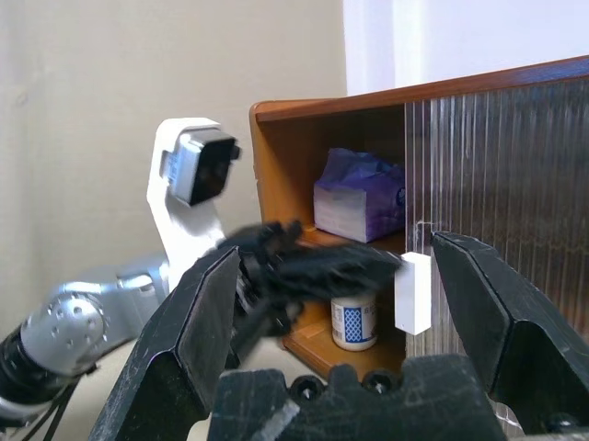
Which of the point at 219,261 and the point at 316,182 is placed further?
the point at 316,182

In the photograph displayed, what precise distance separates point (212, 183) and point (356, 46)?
32.00 inches

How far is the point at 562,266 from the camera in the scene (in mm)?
224

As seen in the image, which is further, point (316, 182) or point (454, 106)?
point (316, 182)

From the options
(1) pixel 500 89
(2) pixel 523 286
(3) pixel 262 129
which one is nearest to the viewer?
(2) pixel 523 286

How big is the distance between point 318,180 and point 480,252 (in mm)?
386

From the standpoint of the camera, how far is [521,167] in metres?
0.234

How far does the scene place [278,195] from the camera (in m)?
0.445

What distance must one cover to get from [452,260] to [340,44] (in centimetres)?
92.3

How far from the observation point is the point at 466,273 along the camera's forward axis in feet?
0.284

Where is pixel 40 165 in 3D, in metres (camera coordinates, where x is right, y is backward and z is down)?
(-0.452, -0.647, -0.094)

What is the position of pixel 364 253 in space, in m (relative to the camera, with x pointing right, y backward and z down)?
(0.039, -0.194, 0.019)

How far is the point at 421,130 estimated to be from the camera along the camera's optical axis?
282mm

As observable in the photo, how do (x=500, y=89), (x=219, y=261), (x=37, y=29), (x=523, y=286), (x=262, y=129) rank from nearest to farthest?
(x=523, y=286), (x=219, y=261), (x=500, y=89), (x=262, y=129), (x=37, y=29)

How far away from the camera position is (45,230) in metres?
0.667

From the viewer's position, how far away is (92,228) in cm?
70.5

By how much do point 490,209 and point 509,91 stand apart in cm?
7.8

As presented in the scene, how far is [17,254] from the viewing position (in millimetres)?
652

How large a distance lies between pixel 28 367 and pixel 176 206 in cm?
15.6

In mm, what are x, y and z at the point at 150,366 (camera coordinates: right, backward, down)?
(-26, -65, 27)

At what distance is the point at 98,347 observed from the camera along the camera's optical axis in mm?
240
